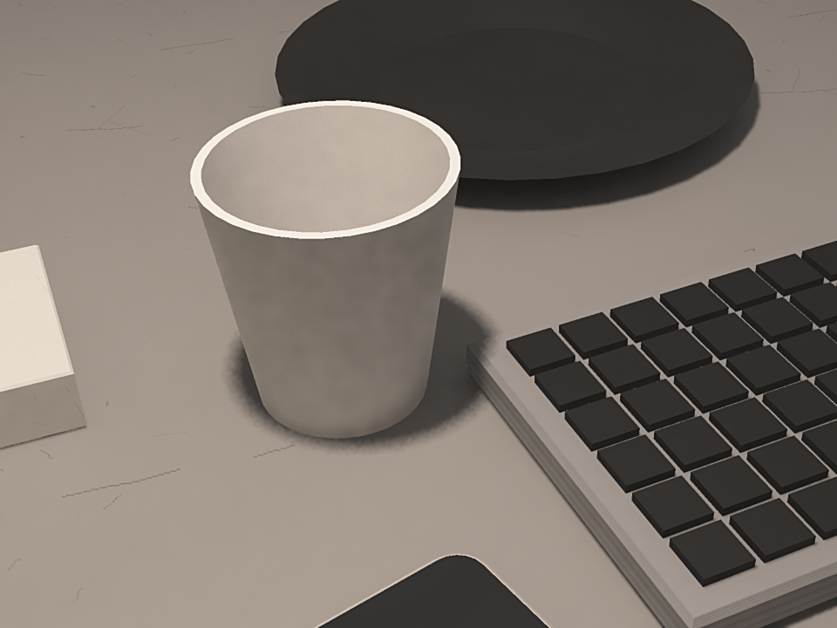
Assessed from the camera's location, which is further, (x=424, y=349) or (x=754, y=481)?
(x=424, y=349)

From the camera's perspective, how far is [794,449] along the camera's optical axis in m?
0.382

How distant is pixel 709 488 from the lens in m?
0.370

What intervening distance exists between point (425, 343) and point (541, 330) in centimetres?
4.2

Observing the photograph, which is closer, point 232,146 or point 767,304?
point 232,146

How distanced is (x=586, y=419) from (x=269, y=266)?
0.104 metres

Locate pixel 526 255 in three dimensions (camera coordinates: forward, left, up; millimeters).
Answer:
(495, -40, 22)

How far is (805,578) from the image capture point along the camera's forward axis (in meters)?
0.348

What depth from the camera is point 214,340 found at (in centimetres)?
45.8

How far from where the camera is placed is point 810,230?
0.502m

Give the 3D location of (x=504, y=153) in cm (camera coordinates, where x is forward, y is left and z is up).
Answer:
(54.4, -3.5, 6.5)

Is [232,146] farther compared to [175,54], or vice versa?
[175,54]

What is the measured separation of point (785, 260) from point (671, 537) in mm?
140

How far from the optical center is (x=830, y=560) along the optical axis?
352 mm

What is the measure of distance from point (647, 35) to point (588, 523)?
0.309 m

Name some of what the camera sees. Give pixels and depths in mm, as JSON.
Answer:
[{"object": "cup", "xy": [332, 290], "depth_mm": 372}]

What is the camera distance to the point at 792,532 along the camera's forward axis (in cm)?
35.6

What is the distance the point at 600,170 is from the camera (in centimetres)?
50.8
